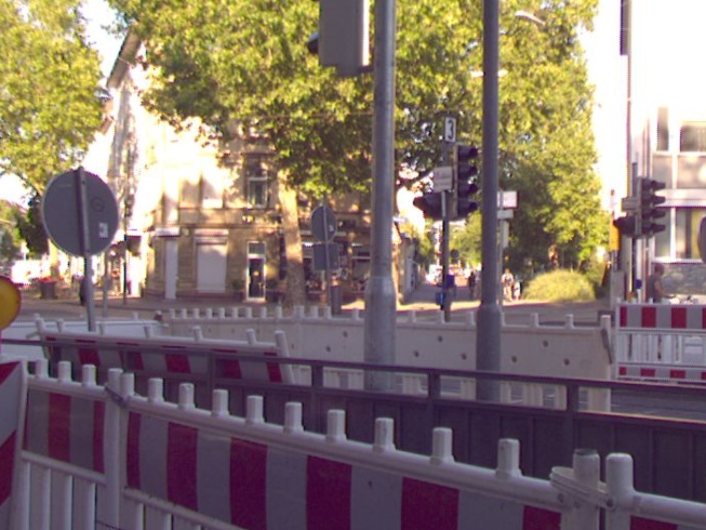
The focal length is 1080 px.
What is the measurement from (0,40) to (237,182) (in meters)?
16.1

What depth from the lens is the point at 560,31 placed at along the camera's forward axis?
157 feet

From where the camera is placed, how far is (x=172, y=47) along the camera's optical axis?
38415 millimetres

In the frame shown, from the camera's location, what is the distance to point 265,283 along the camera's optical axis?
5353cm

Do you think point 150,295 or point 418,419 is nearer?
point 418,419

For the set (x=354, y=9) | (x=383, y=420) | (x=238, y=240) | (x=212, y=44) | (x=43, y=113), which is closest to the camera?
(x=354, y=9)

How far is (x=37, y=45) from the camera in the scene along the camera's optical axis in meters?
58.2

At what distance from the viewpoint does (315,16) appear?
17.2ft

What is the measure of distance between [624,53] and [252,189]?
64.1 ft

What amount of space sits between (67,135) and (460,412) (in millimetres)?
56155

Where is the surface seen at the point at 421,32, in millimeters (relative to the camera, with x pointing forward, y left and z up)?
(33798, -2148, 7115)

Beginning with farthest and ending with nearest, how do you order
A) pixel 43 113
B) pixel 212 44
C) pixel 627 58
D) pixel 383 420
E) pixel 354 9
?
pixel 43 113, pixel 627 58, pixel 212 44, pixel 383 420, pixel 354 9

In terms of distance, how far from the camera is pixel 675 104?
124ft

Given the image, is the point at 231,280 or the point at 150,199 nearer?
the point at 231,280

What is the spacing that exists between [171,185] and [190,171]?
150 cm

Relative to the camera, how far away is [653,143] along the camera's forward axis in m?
38.0

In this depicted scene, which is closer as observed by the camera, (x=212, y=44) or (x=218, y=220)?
(x=212, y=44)

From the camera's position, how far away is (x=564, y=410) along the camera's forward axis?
6162 mm

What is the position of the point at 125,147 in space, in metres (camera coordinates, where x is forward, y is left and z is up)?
(74.84, 15.55, 7.81)

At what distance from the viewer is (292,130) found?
3864 cm

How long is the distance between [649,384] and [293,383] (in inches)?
73.7

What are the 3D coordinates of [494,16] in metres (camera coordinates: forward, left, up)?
(4.85, -0.64, 1.09)

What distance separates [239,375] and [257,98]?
31.0m
